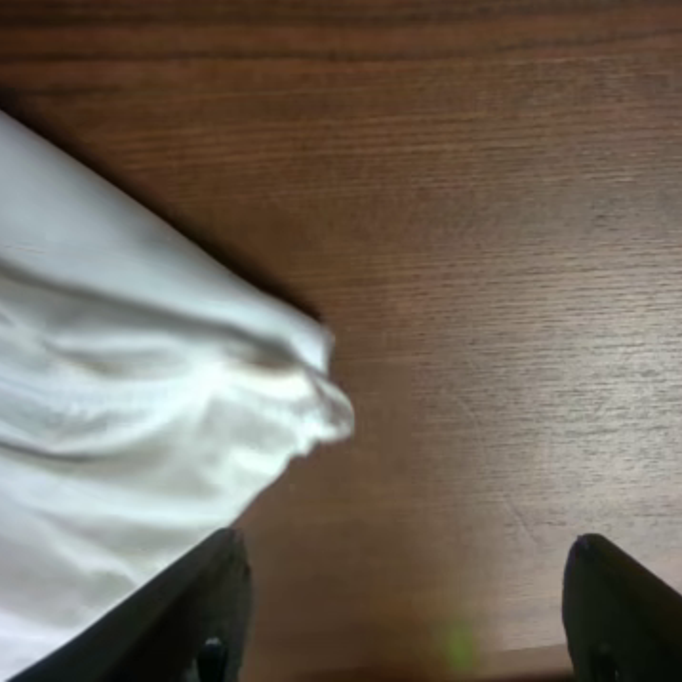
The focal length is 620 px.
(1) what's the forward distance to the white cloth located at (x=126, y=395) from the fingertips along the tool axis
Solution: 124 millimetres
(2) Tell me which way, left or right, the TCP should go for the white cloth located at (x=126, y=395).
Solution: Left
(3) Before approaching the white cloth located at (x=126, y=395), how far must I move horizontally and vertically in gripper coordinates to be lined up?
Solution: Left: 103 millimetres and down: 42 millimetres
